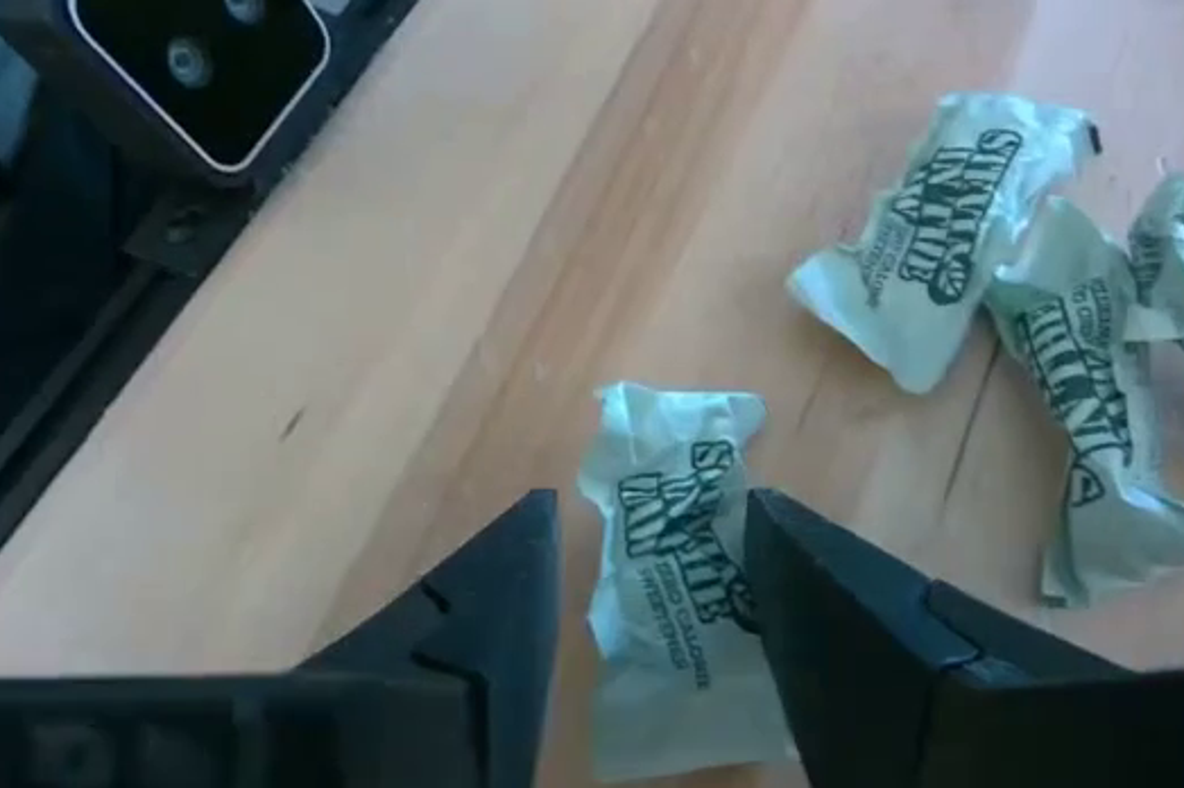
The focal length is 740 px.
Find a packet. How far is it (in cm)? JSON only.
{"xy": [1133, 535], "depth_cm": 9.1}
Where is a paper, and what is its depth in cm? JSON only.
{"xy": [890, 286], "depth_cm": 11.7}
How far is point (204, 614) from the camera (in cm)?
12.2
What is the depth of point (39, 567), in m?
0.133
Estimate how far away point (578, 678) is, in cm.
10.6
